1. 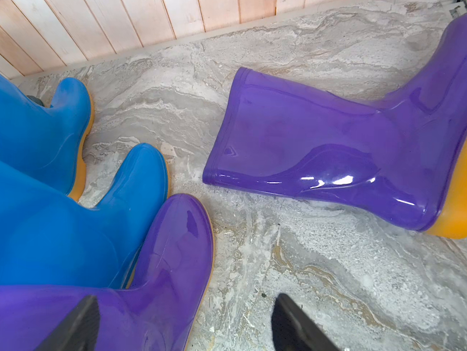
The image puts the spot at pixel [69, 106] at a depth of 38.2 cm.
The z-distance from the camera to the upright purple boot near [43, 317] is 10.1 cm.
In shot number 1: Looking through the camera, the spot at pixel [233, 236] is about 33.3 cm away.
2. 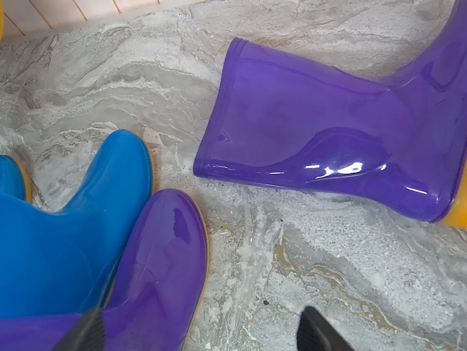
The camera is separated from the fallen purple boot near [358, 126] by 28.6 cm.
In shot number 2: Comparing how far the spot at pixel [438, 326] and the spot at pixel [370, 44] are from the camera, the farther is the spot at pixel [370, 44].
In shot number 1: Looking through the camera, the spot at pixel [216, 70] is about 42.8 cm away.
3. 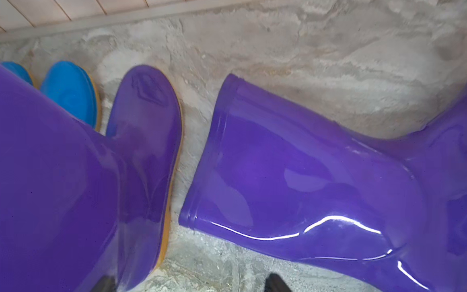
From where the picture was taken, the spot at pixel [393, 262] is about 25.3 cm away.
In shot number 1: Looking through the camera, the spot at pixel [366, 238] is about 31.9 cm away.
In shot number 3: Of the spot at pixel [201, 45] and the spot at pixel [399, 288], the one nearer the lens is the spot at pixel [399, 288].
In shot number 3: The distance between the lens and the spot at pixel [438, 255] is 24.9 cm.
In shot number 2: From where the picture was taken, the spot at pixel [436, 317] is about 28.5 cm away.
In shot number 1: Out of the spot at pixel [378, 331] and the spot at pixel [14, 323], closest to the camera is the spot at pixel [14, 323].
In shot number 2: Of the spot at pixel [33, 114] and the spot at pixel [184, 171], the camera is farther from the spot at pixel [33, 114].
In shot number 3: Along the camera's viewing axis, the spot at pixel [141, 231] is 25.5 cm out.
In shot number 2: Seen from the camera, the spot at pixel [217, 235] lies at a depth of 32.7 cm.
